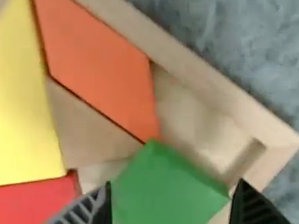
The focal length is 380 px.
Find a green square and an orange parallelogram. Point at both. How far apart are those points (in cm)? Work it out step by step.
Green square: at (167, 194), depth ≈ 14.1 cm
Orange parallelogram: at (96, 58), depth ≈ 13.0 cm
Difference in the image plane ≈ 5.4 cm
Depth difference = 14.1 - 13.0 = 1.1 cm
Straight-line distance = sqrt(difference in the image plane^2 + depth difference^2) = sqrt(5.4^2 + 1.1^2) = 5.5 cm
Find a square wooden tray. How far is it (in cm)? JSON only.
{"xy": [269, 152], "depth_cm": 13.9}
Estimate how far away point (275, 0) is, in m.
0.128
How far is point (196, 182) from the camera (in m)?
0.139
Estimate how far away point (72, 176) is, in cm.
14.3
